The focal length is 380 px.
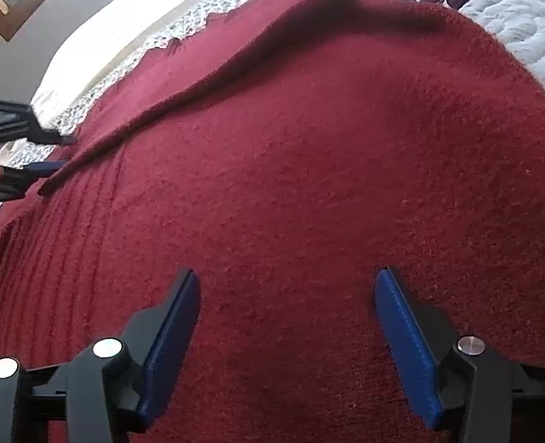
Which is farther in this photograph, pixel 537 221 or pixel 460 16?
pixel 460 16

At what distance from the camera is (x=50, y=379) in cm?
7.1

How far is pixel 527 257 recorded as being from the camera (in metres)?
0.084

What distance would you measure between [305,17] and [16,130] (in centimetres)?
30.8

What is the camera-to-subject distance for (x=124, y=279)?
0.605ft

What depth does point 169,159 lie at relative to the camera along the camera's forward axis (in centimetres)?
22.4

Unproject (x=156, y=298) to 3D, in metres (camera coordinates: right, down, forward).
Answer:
(-0.053, 0.036, 0.163)

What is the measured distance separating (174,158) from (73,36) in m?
1.349

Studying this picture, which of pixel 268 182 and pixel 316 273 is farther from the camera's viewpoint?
pixel 268 182

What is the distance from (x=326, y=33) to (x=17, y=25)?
7.582ft

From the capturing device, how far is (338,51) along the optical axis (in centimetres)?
18.5

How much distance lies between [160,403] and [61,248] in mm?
222

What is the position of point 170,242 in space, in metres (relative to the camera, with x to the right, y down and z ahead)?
(-0.050, 0.011, 0.179)

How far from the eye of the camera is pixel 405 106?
0.135 m

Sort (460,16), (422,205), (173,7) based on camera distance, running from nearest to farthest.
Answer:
1. (422,205)
2. (460,16)
3. (173,7)

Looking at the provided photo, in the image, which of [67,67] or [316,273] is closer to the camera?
[316,273]

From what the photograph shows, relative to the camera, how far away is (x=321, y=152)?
0.153 meters

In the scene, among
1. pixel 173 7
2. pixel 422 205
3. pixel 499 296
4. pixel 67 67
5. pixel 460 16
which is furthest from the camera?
pixel 67 67

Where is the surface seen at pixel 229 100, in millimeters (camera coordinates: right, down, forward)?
(-28, -76, 226)

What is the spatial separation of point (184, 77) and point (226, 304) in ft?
0.740

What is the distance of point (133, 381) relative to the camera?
0.071 metres

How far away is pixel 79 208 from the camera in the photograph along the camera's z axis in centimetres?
27.3

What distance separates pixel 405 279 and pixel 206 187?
0.113 meters
